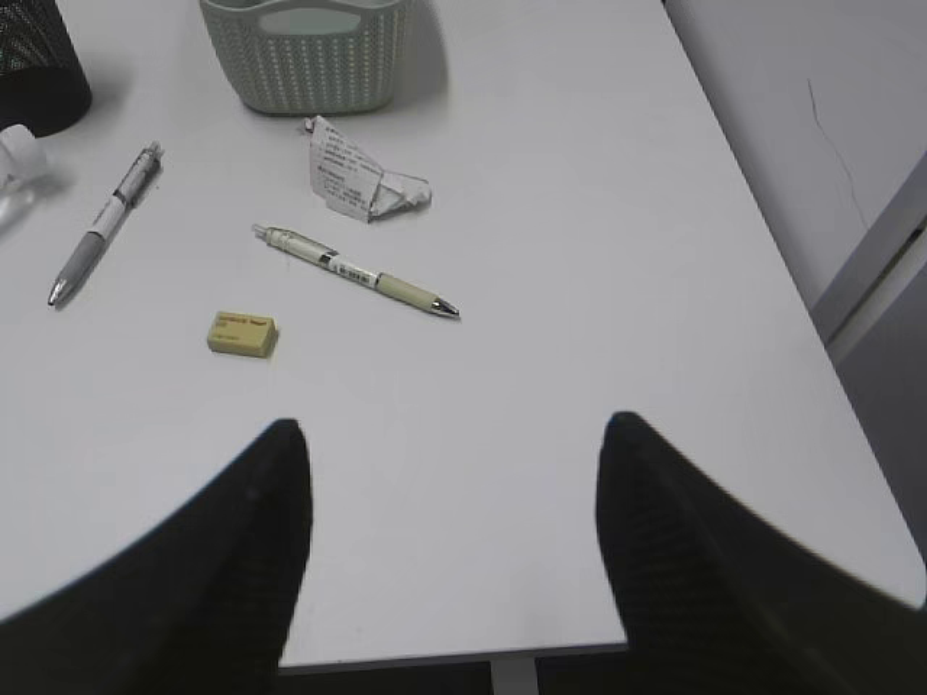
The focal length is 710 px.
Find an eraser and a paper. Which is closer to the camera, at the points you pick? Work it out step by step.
Eraser: pixel (236, 333), depth ~ 39.7 cm
Paper: pixel (358, 188), depth ~ 46.1 cm
Depths: 39.7 < 46.1
Closer to the camera: eraser
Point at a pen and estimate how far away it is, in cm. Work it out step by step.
Position in the image: (284, 239)
Opposite edges: (252, 226), (458, 316)
Size in pixels = sqrt((458 - 252)**2 + (316 - 226)**2) = 225 px
Physical size ~ 14.7 cm
Depth = focal length * physical size / size in pixels = 710 * 14.7 / 225 = 46.4 cm
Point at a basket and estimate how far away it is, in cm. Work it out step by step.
Position in the image: (294, 57)
Opposite edges: (217, 57), (400, 57)
Size in pixels = 400 - 217 = 183 px
Physical size ~ 12.5 cm
Depth = focal length * physical size / size in pixels = 710 * 12.5 / 183 = 48.5 cm
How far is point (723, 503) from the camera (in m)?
0.090
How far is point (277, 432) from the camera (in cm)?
11.0
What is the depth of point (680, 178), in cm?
51.6
